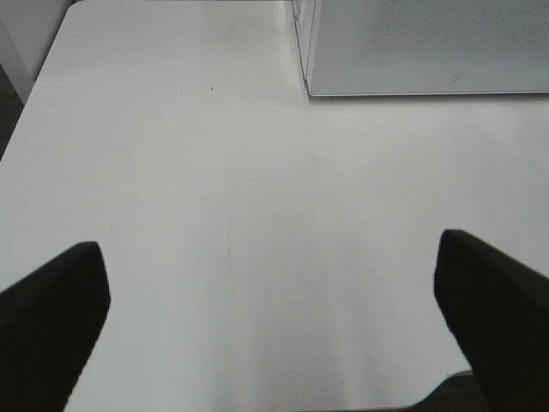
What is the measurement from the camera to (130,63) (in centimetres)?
60.2

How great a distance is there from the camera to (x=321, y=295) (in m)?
0.39

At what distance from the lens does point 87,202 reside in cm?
44.8

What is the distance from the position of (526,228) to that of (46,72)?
62.0cm

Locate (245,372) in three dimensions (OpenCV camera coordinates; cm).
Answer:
(-2.2, 15.1, 34.7)

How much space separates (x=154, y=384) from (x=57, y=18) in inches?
22.42

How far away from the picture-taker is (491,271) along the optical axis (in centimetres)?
9.6

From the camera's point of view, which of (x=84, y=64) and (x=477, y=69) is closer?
(x=477, y=69)

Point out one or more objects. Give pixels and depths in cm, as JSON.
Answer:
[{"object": "bare white table", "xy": [214, 130], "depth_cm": 52.1}]

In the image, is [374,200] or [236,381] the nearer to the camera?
[236,381]

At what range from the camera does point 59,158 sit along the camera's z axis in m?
0.49

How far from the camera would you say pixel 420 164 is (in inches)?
19.38

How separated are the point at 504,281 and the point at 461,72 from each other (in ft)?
1.62

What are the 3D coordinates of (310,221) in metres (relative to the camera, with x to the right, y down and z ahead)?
(0.039, 0.035, 0.441)

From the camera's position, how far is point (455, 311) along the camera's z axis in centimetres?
11.3

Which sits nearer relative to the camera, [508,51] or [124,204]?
[124,204]

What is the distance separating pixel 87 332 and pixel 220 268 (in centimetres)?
29.6

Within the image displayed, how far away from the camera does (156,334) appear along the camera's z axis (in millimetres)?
364
